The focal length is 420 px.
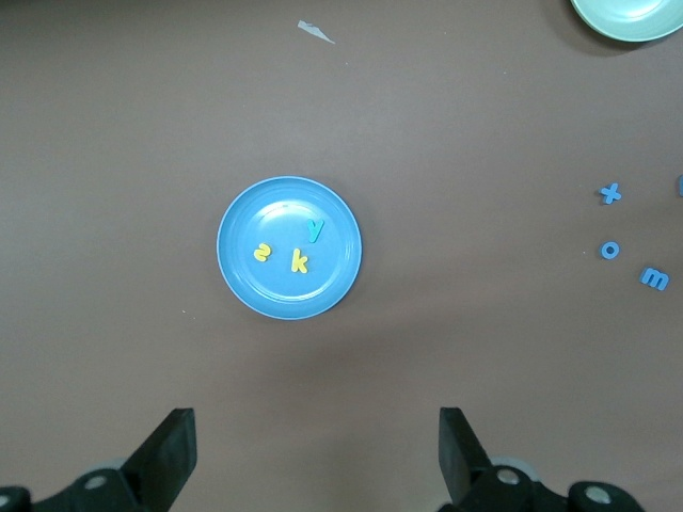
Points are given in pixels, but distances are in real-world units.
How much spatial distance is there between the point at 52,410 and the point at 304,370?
38.7 centimetres

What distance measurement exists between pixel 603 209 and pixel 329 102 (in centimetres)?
41.6

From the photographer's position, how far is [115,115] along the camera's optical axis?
1.846ft

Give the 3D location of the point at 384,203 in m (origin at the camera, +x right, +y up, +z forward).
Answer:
(0.056, 0.081, 0.582)

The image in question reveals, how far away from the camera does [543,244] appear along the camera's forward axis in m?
0.591

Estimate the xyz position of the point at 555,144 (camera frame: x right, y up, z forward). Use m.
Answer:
(0.293, 0.162, 0.572)

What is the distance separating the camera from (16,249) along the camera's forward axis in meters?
0.587

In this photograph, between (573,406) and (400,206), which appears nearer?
(400,206)

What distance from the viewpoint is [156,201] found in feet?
1.899

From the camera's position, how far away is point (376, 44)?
0.553 meters

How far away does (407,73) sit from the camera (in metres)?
0.558

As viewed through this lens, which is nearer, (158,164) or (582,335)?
(158,164)

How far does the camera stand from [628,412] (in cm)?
62.6

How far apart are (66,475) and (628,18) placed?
1.043 m

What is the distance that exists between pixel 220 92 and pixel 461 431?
1.821ft

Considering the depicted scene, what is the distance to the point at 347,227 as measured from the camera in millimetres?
571

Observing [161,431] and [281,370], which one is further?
[281,370]
